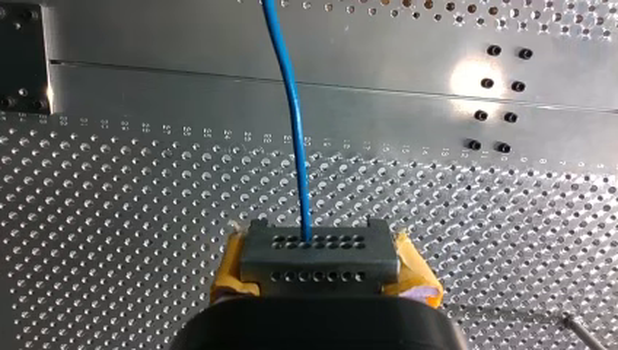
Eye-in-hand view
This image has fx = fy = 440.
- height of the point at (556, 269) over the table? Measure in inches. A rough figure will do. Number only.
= 0
